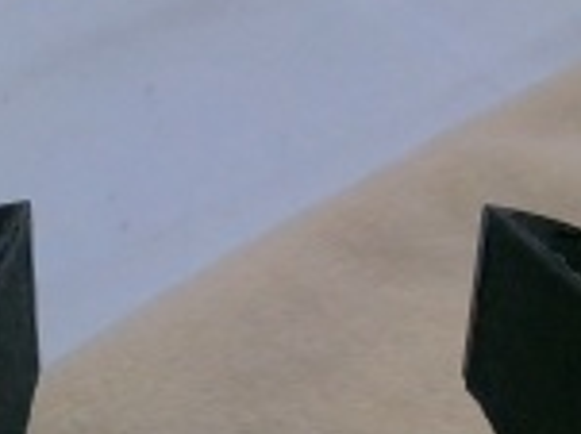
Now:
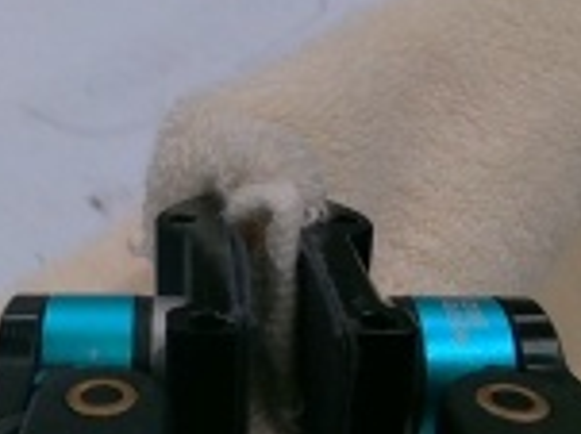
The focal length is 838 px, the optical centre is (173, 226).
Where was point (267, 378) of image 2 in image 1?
moved
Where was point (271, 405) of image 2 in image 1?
moved
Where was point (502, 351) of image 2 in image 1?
on the gripper
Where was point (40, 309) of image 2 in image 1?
on the gripper
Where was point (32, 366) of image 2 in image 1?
on the gripper
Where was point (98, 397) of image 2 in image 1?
on the gripper
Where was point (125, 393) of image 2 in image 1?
on the gripper
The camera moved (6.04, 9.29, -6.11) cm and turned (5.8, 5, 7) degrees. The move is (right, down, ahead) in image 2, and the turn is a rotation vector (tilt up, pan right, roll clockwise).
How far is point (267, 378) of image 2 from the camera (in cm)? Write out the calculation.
Same point in image 1: it moved, so can't triangulate
Depth ≈ 9.3 cm
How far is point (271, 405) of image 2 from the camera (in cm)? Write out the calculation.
Same point in image 1: it moved, so can't triangulate
Depth ≈ 9.2 cm
